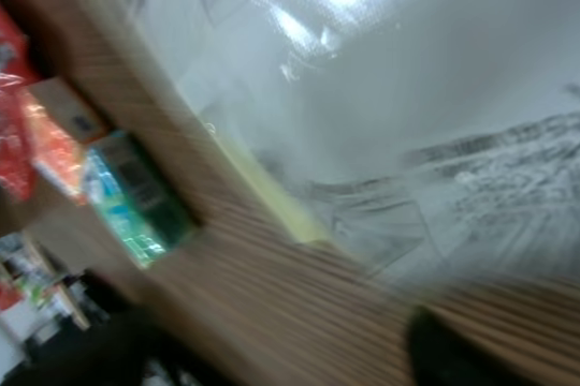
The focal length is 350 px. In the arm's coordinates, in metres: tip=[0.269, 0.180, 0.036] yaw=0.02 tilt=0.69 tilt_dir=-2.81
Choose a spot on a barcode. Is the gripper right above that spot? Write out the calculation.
Barcode: at (145, 189)
Spot straight below the gripper: (362, 227)
Error right in the image: about -0.124 m
Error up in the image: about -0.029 m (measured in the arm's xy plane; from this camera angle, the point appears above the landing spot)
Image right, in the arm's axes = (cos(yaw), sin(yaw)) = (cos(0.02), sin(0.02)) = (1.000, 0.020)
Image up, in the arm's axes = (-sin(yaw), cos(yaw)) = (-0.020, 1.000)
Move = error right * image right + error up * image up = -0.124 * (1.000, 0.020) + (-0.029) * (-0.020, 1.000) = (-0.123, -0.031) m
Target = tip + move = (0.269, 0.180) + (-0.123, -0.031) = (0.146, 0.149) m
Distance to move = sqrt((-0.123)^2 + (-0.031)^2) = 0.127 m
Lined up (within 0.02 m)? 0.127 >= 0.02, so no
